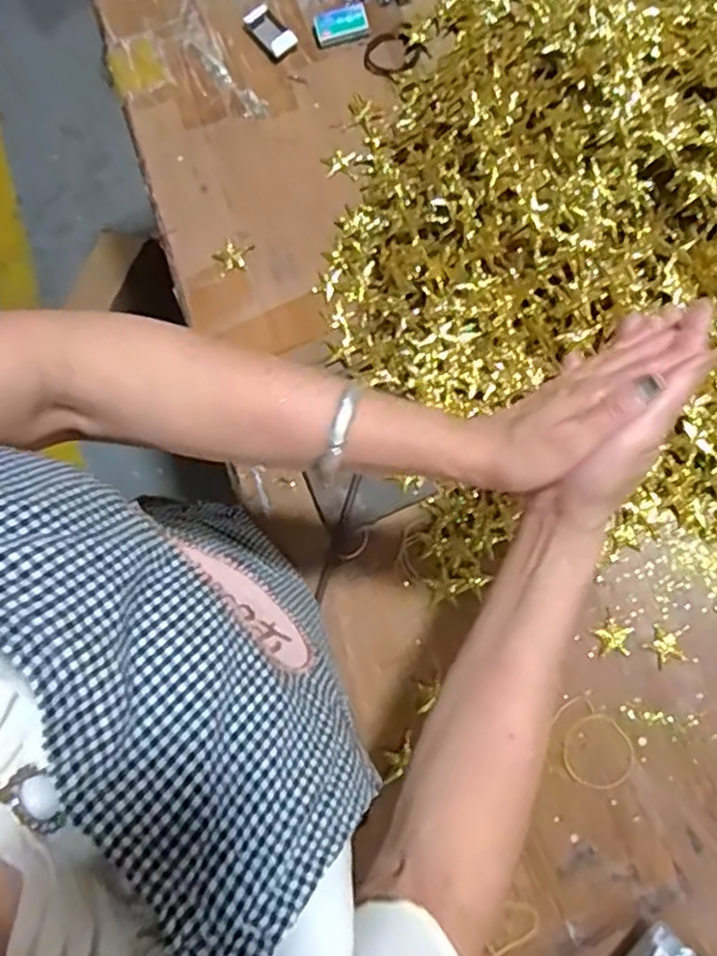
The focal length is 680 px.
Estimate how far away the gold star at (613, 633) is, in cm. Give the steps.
Endpoints: (592, 629), (634, 629)
Physical span ≈ 3.4 cm
Span in the image = 634 - 592 = 42 px
Distance from the camera = focal length × physical span / span in the image = 680 × 3.4 / 42 = 55.0 cm
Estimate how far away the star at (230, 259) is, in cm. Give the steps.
Endpoints: (212, 254), (250, 254)
Physical span ≈ 3.6 cm
Span in the image = 250 - 212 = 38 px
Distance from the camera = focal length × physical span / span in the image = 680 × 3.6 / 38 = 64.4 cm
